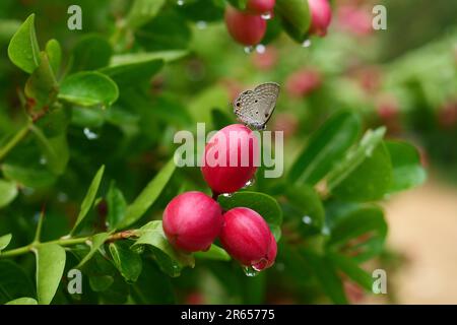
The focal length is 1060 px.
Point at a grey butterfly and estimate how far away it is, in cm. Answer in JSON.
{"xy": [257, 105], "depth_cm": 31.0}
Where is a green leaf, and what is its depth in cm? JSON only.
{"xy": [147, 57], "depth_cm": 38.0}
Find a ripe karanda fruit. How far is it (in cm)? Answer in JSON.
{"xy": [231, 158], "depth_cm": 29.2}
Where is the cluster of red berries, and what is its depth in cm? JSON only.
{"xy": [208, 214], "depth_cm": 28.8}
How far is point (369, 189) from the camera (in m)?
0.381
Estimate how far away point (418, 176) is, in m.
0.392
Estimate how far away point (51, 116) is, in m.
0.355
